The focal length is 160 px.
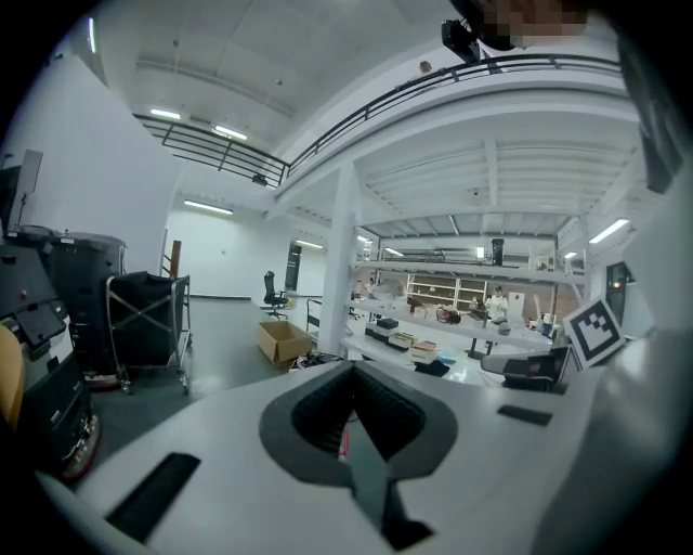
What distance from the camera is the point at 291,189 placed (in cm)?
286.3

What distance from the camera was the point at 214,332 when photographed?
1.885m

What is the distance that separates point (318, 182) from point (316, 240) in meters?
4.495

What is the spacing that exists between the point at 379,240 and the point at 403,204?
146.7 cm

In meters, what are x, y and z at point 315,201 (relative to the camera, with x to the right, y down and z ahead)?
(-0.790, -1.835, 3.510)

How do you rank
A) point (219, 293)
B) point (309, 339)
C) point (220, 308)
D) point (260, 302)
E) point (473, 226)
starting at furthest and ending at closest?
point (260, 302) > point (219, 293) > point (220, 308) > point (309, 339) > point (473, 226)

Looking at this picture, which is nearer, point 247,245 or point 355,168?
point 355,168

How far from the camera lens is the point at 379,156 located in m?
1.557

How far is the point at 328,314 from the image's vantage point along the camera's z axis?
1.730m

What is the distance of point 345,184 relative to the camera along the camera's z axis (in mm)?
1735

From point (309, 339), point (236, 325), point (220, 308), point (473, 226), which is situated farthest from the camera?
point (220, 308)

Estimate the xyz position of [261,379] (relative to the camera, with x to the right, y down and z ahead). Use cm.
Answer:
(-77.7, 87.3, 120.9)

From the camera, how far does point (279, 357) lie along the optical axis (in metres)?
1.407

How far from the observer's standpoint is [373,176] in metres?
2.306

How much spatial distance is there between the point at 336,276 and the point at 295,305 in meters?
4.700

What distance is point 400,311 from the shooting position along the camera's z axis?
4.432ft

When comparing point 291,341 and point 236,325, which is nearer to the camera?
point 291,341

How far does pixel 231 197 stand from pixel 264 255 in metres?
1.920

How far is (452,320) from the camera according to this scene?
1068 millimetres

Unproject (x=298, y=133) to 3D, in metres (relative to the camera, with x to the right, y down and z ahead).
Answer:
(-1.515, -4.313, 3.736)

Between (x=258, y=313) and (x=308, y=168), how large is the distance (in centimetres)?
303.7

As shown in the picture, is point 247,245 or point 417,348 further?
point 247,245

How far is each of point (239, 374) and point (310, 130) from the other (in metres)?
5.596
